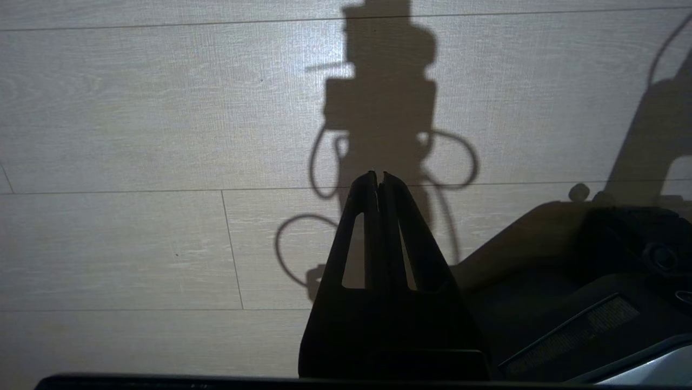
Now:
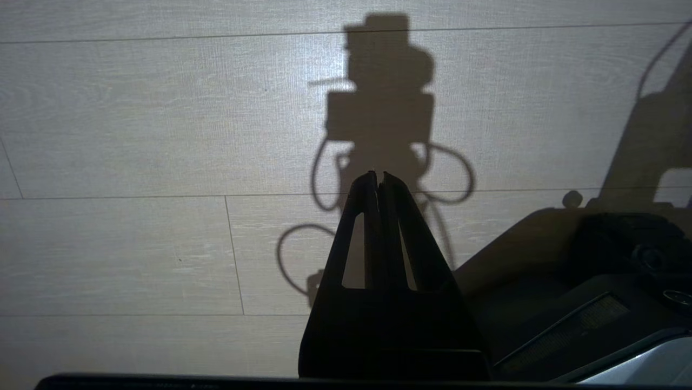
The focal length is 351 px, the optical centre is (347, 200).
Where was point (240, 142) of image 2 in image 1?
[236, 135]
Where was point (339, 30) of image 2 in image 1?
[338, 16]
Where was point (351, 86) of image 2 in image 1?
[350, 71]
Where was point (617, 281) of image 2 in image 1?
[626, 281]
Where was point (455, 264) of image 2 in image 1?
[458, 258]
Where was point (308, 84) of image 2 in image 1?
[305, 71]
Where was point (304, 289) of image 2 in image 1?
[303, 283]
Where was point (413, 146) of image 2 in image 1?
[415, 136]
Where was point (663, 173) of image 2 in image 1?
[672, 165]
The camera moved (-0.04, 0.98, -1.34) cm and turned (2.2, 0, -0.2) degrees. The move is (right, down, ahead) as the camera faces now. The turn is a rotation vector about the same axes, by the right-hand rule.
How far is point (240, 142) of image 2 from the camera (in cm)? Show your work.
Match in image 1: (236, 135)
Lens distortion: small
With the camera's turn undone = (236, 135) rotated by (-2.2, 0, 0.2) degrees = (237, 148)
Shift in y = 148 - 142 = 6 px, too small to triangulate
Depth by eye ≈ 45.1 cm
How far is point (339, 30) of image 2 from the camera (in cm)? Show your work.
Match in image 1: (338, 16)
Lens distortion: small
With the camera's turn undone = (338, 16) rotated by (-2.2, 0, 0.2) degrees = (339, 33)
Shift in y = 33 - 30 = 3 px, too small to triangulate
Depth by eye ≈ 40.3 cm
